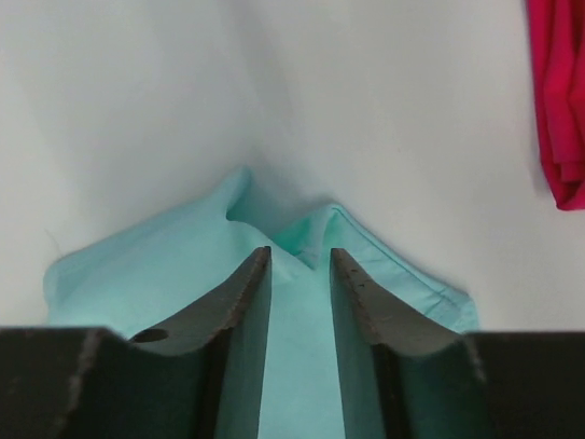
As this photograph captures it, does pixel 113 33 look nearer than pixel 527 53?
No

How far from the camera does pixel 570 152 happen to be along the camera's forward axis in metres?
0.194

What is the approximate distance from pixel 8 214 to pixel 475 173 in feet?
0.954

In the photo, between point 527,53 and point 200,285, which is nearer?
point 527,53

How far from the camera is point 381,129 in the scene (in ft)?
0.746

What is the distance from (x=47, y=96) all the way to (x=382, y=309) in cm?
25.8

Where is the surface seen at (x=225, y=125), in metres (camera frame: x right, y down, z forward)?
(-0.038, -0.054, 0.242)

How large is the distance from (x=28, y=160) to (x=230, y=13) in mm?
158

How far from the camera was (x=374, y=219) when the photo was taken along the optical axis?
0.237 m

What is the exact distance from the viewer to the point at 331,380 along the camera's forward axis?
26.4 centimetres

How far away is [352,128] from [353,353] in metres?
0.168

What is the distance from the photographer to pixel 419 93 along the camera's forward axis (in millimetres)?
220

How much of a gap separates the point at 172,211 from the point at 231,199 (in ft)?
0.129

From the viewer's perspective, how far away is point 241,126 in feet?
0.790

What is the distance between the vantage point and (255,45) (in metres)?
0.232

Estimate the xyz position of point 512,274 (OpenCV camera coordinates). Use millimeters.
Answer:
(121, 30, 231)

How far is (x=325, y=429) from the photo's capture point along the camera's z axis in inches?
10.80

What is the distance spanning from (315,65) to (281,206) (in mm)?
80

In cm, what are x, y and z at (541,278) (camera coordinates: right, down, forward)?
(13.6, 3.3, 22.9)

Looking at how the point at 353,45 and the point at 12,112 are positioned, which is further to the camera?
the point at 12,112

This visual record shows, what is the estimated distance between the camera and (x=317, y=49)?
0.741ft
